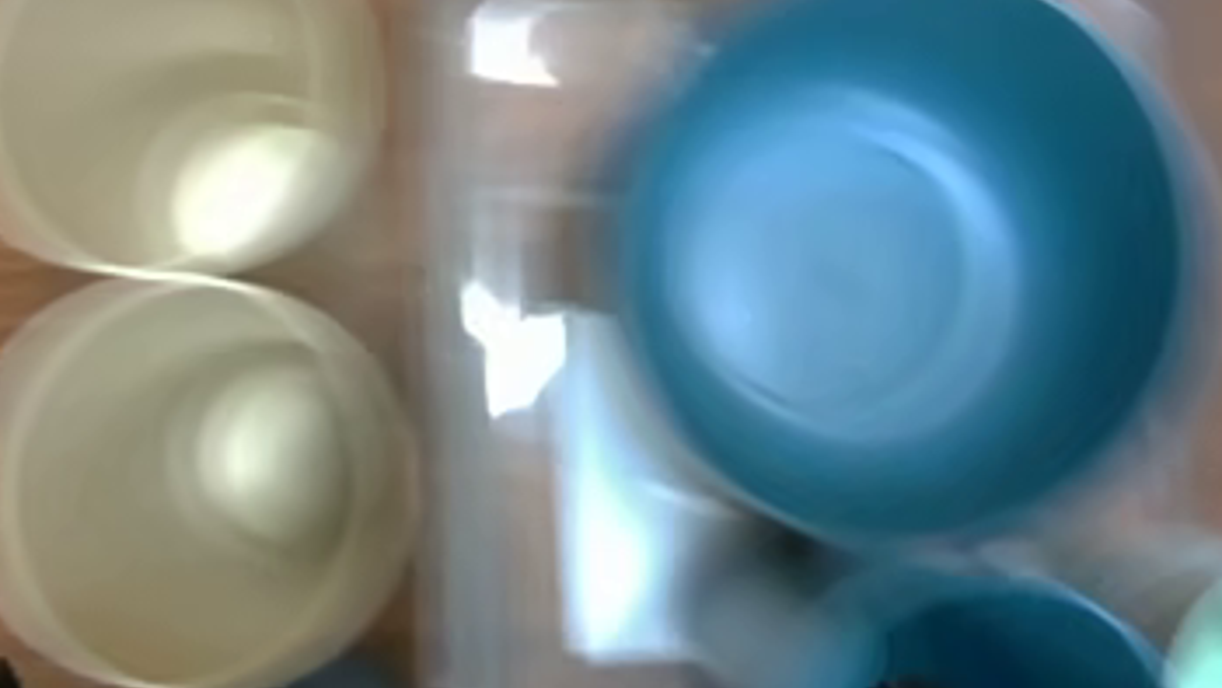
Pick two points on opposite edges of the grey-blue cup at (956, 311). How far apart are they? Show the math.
True size ≈ 16.5 cm
Opposite edges: (713, 19), (1088, 470)
Size in the image = √((1088 - 713)² + (470 - 19)²) = 587 px
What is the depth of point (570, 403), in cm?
40.6
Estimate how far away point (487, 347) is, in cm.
41.1
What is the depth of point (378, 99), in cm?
42.3
